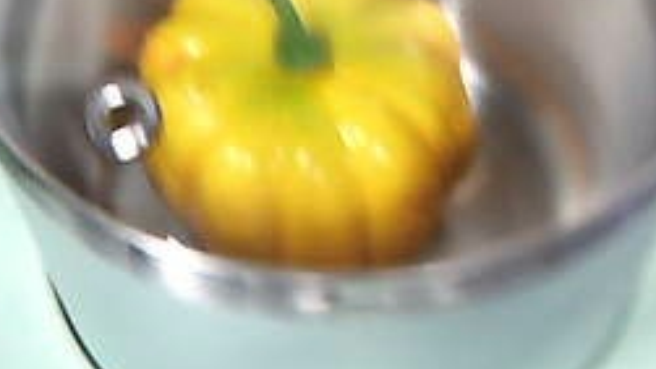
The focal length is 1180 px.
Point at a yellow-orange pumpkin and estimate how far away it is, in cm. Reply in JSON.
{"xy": [317, 129], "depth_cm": 26.2}
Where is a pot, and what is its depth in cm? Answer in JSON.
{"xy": [356, 351], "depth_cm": 21.3}
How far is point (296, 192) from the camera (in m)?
0.26
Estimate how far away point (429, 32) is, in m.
0.27
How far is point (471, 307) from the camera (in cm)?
20.3
